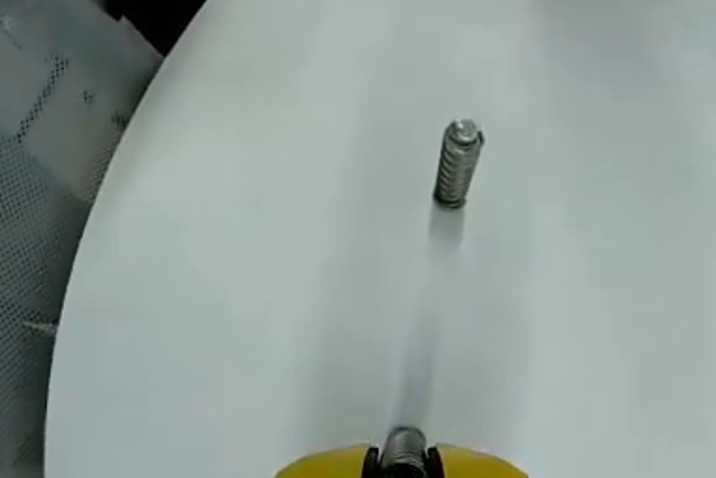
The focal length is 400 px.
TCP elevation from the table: 1.4 in
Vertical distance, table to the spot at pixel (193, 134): 0.0 in
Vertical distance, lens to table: 6.9 in
